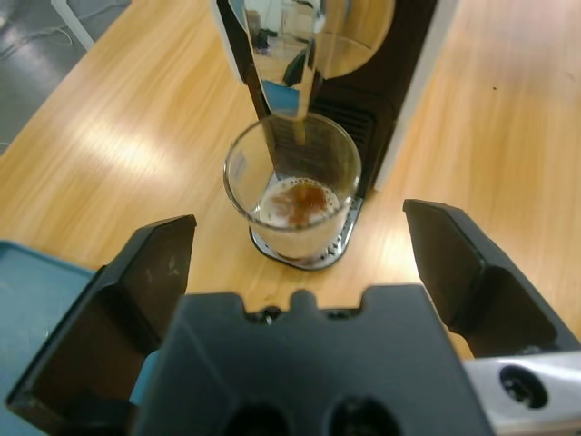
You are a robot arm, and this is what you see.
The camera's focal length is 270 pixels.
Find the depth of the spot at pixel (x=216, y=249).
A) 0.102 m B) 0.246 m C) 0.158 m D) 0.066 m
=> B) 0.246 m
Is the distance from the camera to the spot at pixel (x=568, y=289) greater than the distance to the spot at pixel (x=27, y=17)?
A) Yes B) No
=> B) No
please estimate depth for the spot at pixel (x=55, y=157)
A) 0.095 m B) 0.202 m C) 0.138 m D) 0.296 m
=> D) 0.296 m
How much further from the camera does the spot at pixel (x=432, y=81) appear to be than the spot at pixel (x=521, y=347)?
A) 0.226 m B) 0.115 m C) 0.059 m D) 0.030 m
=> A) 0.226 m
